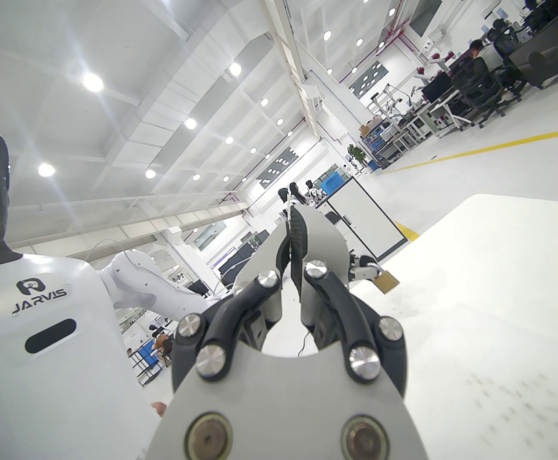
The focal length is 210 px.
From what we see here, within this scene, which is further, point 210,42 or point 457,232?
point 210,42

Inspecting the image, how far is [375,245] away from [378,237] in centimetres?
9.9

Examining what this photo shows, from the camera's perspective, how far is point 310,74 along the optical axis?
481.9 centimetres

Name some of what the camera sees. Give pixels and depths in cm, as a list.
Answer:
- padlock (387, 281): 40.6 cm

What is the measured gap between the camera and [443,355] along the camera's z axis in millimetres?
287

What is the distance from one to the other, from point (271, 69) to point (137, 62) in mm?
2582

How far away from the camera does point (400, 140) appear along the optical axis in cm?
584.0

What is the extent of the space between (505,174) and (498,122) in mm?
1818

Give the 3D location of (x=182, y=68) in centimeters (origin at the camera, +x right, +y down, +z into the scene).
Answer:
(-138.3, -208.2, 268.9)

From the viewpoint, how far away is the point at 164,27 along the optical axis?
224.8 cm

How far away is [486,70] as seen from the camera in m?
2.713

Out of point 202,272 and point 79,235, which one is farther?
point 202,272

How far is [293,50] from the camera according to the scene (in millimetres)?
3442

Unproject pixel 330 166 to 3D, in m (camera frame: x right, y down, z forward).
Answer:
(1.393, -1.578, 6.074)

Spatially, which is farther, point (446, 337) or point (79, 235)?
point (79, 235)

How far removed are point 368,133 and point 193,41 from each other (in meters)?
4.646

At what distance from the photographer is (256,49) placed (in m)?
3.416

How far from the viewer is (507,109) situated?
285.4 centimetres
